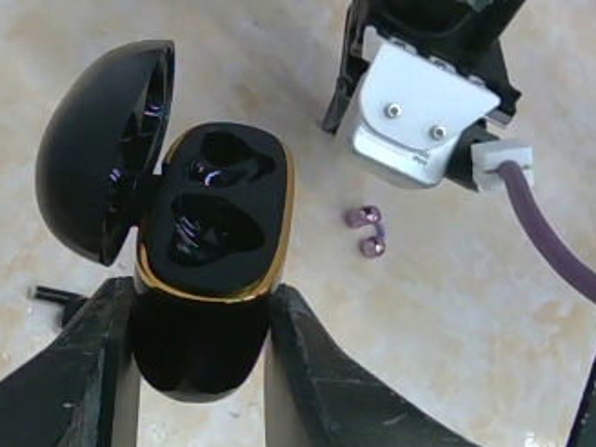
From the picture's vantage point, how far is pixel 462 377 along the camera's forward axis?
46.3 cm

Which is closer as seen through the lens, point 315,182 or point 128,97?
point 128,97

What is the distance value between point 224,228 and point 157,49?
32 millimetres

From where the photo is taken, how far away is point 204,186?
4.89 inches

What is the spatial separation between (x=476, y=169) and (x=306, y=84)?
0.195 meters

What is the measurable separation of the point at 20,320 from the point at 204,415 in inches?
3.78

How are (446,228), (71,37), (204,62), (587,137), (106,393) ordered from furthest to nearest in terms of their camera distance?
1. (587,137)
2. (446,228)
3. (204,62)
4. (71,37)
5. (106,393)

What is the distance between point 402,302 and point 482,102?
173 millimetres

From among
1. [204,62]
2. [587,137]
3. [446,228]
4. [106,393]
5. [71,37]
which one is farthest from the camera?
[587,137]

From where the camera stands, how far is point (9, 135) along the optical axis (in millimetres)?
366

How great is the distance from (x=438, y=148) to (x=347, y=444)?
24.9 centimetres

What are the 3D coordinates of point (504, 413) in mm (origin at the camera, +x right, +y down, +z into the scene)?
(116, 108, 469)

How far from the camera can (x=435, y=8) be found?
0.359m

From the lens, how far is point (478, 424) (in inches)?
17.94

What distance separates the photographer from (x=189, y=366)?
122 mm

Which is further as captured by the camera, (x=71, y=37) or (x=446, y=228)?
(x=446, y=228)

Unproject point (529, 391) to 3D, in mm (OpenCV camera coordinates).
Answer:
(135, 99, 487)

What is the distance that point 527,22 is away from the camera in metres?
0.653

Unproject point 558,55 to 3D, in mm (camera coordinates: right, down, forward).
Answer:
(206, -136, 656)

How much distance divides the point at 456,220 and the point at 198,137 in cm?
39.8

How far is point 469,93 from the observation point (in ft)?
1.032

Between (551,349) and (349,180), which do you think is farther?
(551,349)

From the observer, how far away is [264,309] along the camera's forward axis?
121mm
